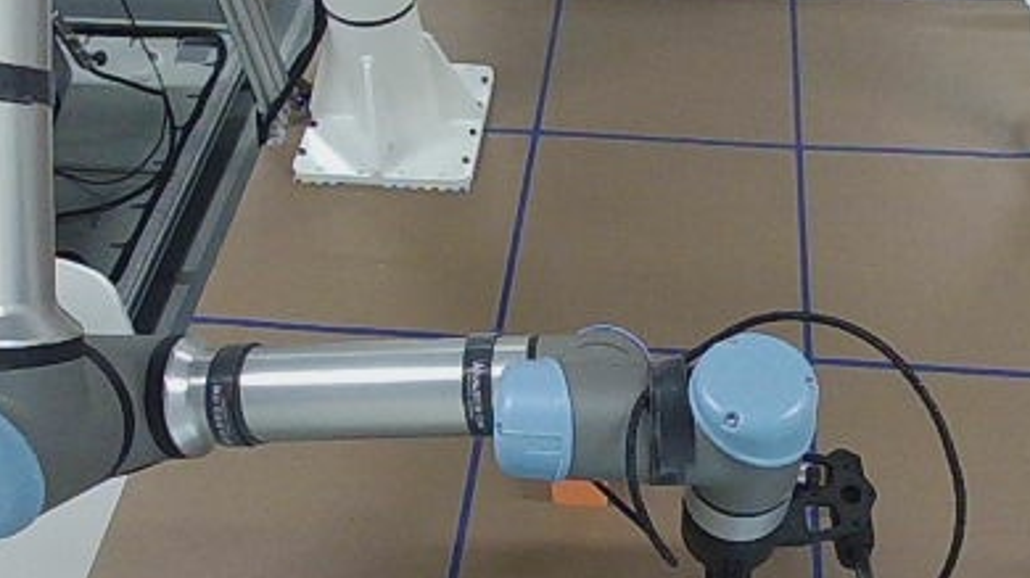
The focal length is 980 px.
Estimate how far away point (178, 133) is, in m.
2.484
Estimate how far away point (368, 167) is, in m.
1.407
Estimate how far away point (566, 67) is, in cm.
157.0
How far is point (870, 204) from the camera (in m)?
1.396
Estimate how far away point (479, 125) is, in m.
1.463
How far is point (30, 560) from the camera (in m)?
1.501
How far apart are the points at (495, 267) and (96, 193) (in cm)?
160.4
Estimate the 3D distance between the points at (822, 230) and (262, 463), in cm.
79.7
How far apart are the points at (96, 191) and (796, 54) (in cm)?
179.4
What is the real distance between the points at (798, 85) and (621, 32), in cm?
31.2
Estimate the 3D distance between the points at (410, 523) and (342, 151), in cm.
62.2
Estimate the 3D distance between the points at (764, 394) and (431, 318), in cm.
79.5
